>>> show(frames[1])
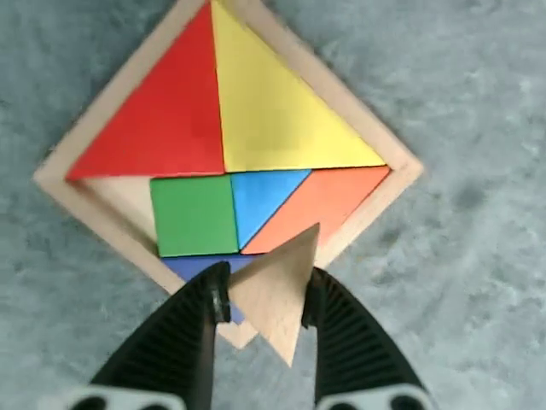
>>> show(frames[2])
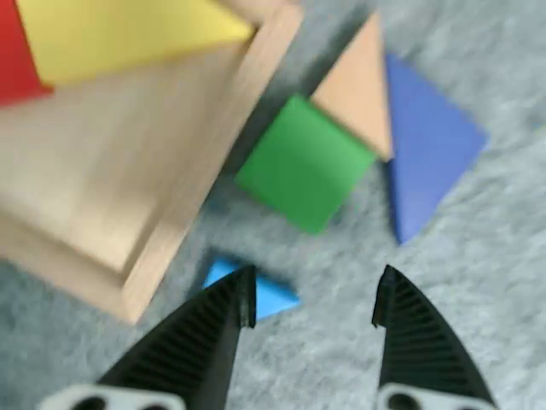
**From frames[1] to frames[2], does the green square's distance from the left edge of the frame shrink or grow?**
Grow

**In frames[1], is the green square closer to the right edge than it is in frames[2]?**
No

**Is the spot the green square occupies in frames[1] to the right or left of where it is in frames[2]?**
Left

